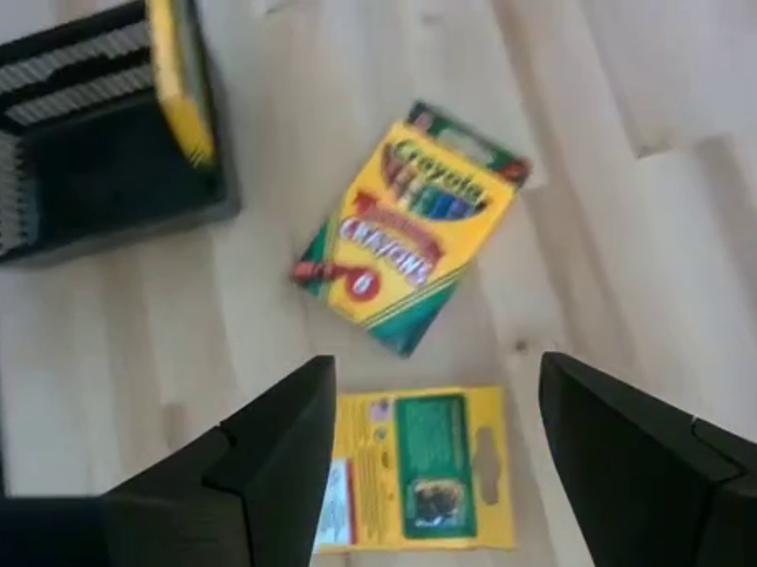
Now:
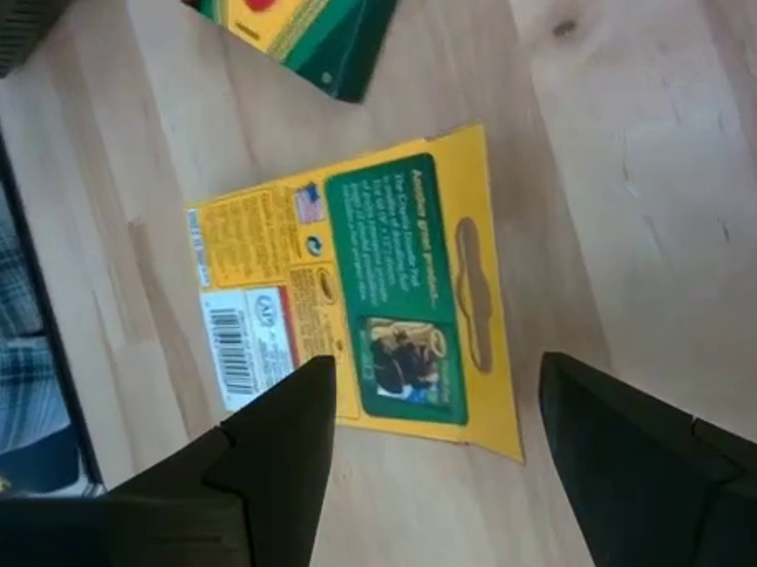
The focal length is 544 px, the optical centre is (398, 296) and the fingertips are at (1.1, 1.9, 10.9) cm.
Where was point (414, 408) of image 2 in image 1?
[441, 530]
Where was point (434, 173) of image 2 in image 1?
[466, 404]
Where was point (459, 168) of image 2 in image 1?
[483, 403]
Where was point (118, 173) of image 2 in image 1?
[162, 367]
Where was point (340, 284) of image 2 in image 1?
[397, 459]
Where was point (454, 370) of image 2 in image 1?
[468, 505]
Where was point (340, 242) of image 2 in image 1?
[400, 435]
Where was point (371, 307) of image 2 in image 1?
[417, 472]
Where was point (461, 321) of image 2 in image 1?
[475, 478]
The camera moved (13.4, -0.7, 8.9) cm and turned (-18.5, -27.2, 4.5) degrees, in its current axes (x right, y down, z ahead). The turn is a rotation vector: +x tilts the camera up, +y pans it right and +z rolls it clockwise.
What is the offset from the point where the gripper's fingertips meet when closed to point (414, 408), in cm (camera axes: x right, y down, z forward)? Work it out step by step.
Same point in image 1: (441, 530)
Lens distortion: small
Corrected for the turn = (441, 530) rotated by (18.5, 27.2, -4.5) degrees = (733, 345)
Disparity in x = 733 - 414 = 319 px
Pixels from centre = 733 - 398 = 335 px
Depth = (focal length * move right - pixels from centre * move ahead) / disparity = (544 * 13.4 - 335 * 8.9) / 319 = (7289.6 - 2981.5) / 319 = 4308.1 / 319 = 13.5 cm
Right of the camera = (x - centre x) * depth / focal length = (414 - 398) * 13.5 / 544 = 0.4 cm
Down from the camera = (y - centre y) * depth / focal length = (408 - 296) * 13.5 / 544 = 2.8 cm
Offset = (right, down, depth) - fingertips = (0.4, 2.8, 13.5) - (1.1, 1.9, 10.9) = (-0.7, 0.9, 2.6) cm
Is that point where the fingertips would close? no
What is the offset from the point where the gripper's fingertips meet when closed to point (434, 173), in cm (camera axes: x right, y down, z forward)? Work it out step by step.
Same point in image 1: (466, 404)
Lens distortion: small
Corrected for the turn = (466, 404) rotated by (18.5, 27.2, -4.5) degrees = (772, 208)
Disparity in x = 772 - 434 = 338 px
Pixels from centre = 772 - 398 = 374 px
Depth = (focal length * move right - pixels from centre * move ahead) / disparity = (544 * 13.4 - 374 * 8.9) / 338 = (7289.6 - 3328.6) / 338 = 3961 / 338 = 11.7 cm
Right of the camera = (x - centre x) * depth / focal length = (434 - 398) * 11.7 / 544 = 0.8 cm
Down from the camera = (y - centre y) * depth / focal length = (173 - 296) * 11.7 / 544 = -2.6 cm
Offset = (right, down, depth) - fingertips = (0.8, -2.6, 11.7) - (1.1, 1.9, 10.9) = (-0.3, -4.5, 0.8) cm
Is that point where the fingertips would close? no
